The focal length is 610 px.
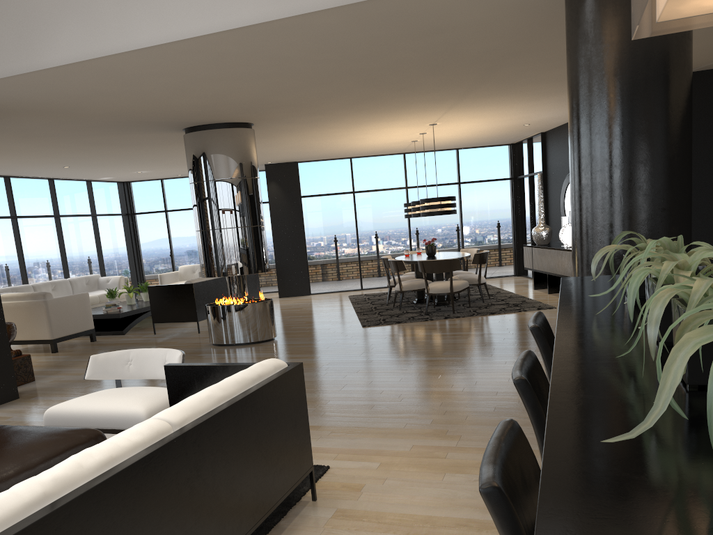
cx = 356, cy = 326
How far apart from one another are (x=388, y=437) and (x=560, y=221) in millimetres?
7912

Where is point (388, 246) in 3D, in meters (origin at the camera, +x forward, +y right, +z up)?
(12.91, 0.67, 1.68)

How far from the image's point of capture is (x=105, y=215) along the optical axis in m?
12.9

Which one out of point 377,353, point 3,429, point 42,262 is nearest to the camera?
point 3,429

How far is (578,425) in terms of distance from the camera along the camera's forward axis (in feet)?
3.27

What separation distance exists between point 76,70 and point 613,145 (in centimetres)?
388

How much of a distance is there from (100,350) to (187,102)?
3.88m

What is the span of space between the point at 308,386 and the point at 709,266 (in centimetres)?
436

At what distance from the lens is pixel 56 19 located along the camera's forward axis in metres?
4.44

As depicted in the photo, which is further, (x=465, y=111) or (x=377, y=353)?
(x=465, y=111)

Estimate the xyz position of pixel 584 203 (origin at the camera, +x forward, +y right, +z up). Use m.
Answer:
(3.83, 1.42, 0.77)

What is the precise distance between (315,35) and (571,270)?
5.92 m

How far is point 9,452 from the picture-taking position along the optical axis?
2967mm

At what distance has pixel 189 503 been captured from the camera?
2.18 meters

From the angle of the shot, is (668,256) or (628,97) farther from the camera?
(628,97)

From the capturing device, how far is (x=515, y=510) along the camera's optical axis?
1.07 meters

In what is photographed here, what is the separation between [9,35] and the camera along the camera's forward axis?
4.60 meters

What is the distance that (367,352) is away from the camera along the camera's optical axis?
22.2ft

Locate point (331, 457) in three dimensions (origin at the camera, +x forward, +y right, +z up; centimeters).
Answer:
(383, -16, -81)

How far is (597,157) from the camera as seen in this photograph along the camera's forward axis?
147 inches

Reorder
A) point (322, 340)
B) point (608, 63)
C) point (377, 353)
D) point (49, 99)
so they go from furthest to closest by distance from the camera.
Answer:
point (322, 340) → point (377, 353) → point (49, 99) → point (608, 63)

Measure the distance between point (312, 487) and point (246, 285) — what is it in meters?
5.09

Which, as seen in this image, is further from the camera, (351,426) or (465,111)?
(465,111)
